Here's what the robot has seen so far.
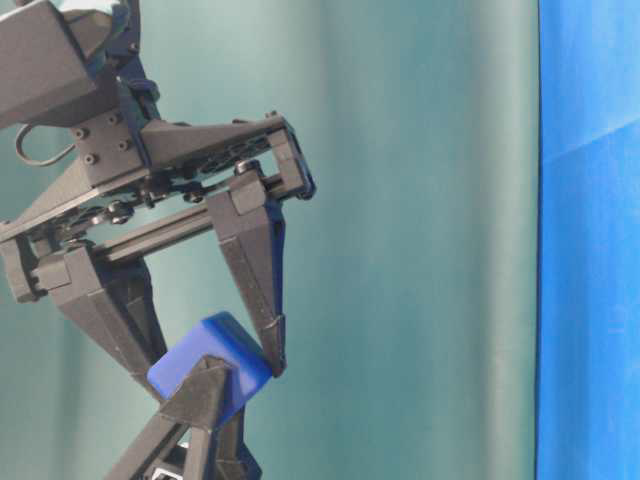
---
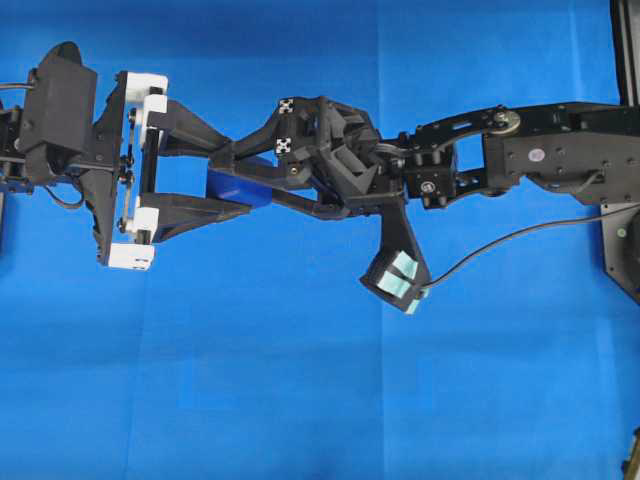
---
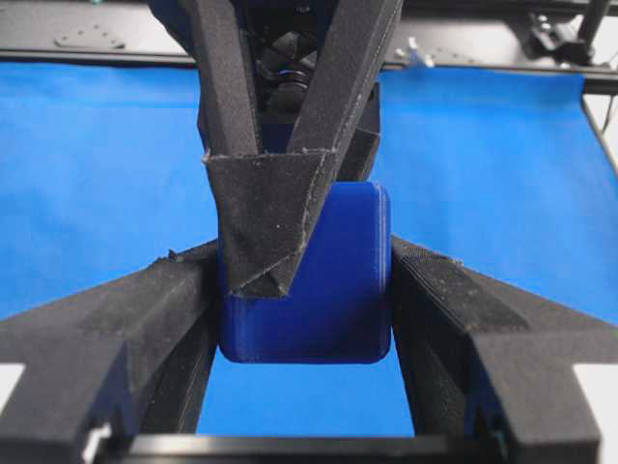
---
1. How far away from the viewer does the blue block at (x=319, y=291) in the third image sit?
142 millimeters
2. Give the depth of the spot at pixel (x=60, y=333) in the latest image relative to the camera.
95 millimeters
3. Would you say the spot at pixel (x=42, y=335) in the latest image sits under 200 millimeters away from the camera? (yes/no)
Yes
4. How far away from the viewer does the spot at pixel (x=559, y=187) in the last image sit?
569 millimeters
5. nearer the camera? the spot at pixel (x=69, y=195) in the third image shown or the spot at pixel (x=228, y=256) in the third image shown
The spot at pixel (x=228, y=256) in the third image shown
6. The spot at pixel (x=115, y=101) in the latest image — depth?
622 millimeters
